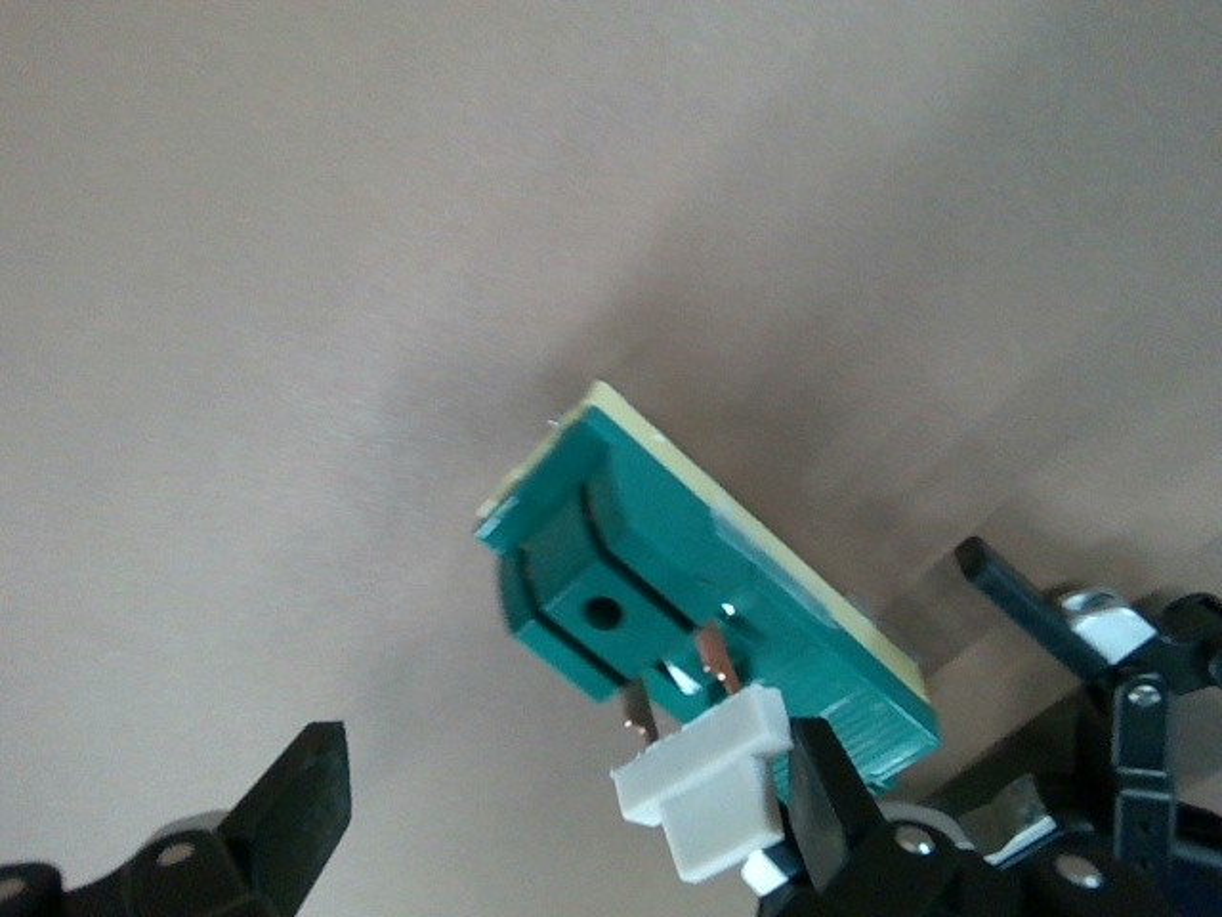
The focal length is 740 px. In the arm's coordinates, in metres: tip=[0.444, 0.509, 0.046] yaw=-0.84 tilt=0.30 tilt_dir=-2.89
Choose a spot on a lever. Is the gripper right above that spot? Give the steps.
Lever: at (711, 803)
Going straight down, the gripper lands at: (598, 613)
Gap right in the picture ≈ 0.032 m
Gap up in the picture ≈ 0.002 m
Picture right, in the arm's axes = (cos(yaw), sin(yaw)) = (cos(-0.84), sin(-0.84)) = (0.667, -0.745)
Picture up, in the arm's axes = (-sin(yaw), cos(yaw)) = (0.745, 0.667)
Move = gap right × picture right + gap up × picture up = 0.032 × (0.667, -0.745) + 0.002 × (0.745, 0.667) = (0.023, -0.023) m
New position = tip + move = (0.444, 0.509) + (0.023, -0.023) = (0.467, 0.486) m
Length of the move = √(0.023² + (-0.023)²) = 0.033 m
Lined up (within 0.02 m)? 0.033 ≥ 0.02, so no
